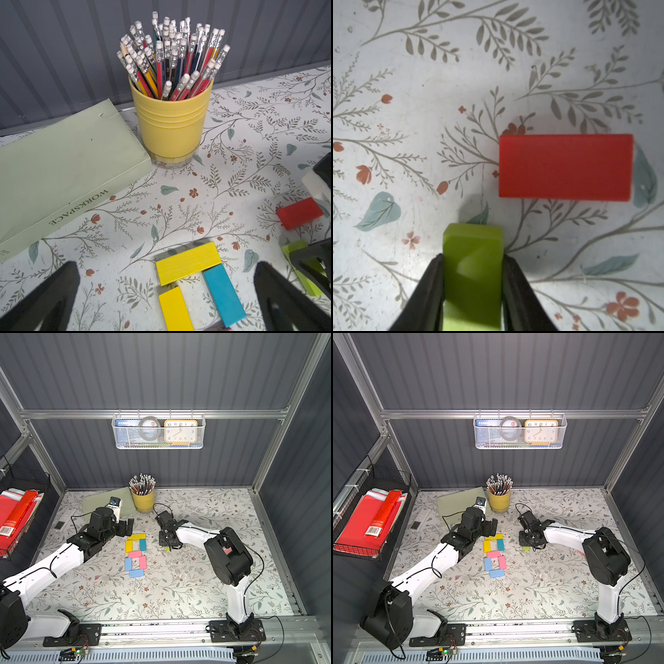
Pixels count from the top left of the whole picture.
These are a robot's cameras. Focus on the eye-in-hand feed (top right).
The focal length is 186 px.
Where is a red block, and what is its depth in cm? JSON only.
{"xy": [564, 167], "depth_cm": 8.7}
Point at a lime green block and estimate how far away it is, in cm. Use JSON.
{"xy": [471, 258], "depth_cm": 8.9}
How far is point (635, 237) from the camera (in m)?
0.10
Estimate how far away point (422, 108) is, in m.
0.11
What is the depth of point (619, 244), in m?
0.10
